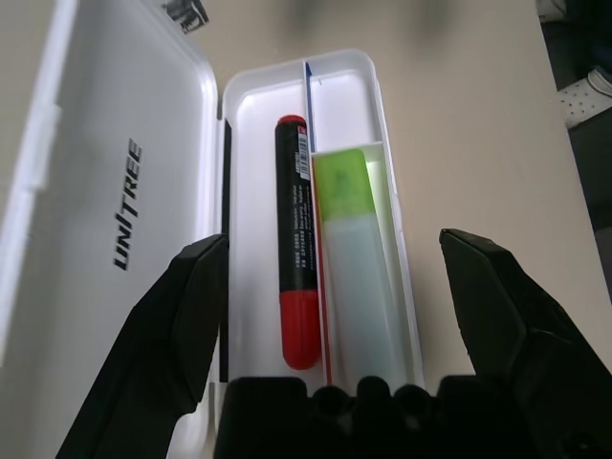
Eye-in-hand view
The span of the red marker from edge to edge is 1.6 centimeters.
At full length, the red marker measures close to 12.4 centimeters.
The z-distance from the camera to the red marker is 17.0 centimeters.
